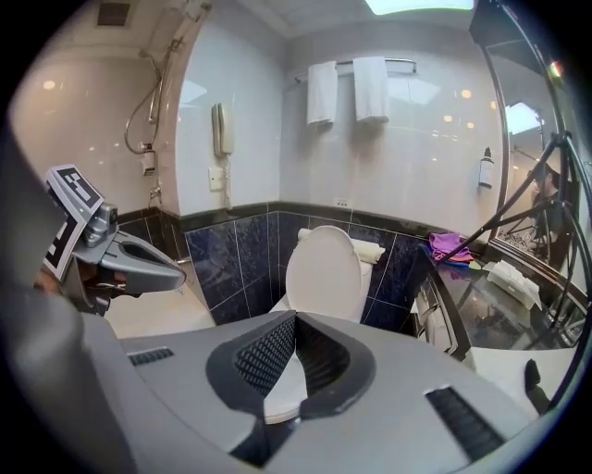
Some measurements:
From where the camera sits, does the spot at pixel (177, 206) lie nearer than the spot at pixel (169, 264)? Reply YES or NO.
NO
Compute the norm of the vector from the spot at pixel (177, 206) to the spot at pixel (370, 306).
108.0 cm
Can you measure the spot at pixel (296, 318) to the spot at pixel (329, 336)?
3.6 cm
Quick one: depth of the spot at pixel (329, 336)?
7.1 cm
Please determine how far apart the spot at pixel (310, 181) and the spot at pixel (206, 198) are.
51.3 cm
how far away is the spot at pixel (206, 198) from the camera in this shot
48.6 cm
So which is further, the spot at pixel (310, 181) or the spot at pixel (296, 318)?
The spot at pixel (310, 181)
camera to the spot at pixel (370, 306) distance pls
74.2 cm
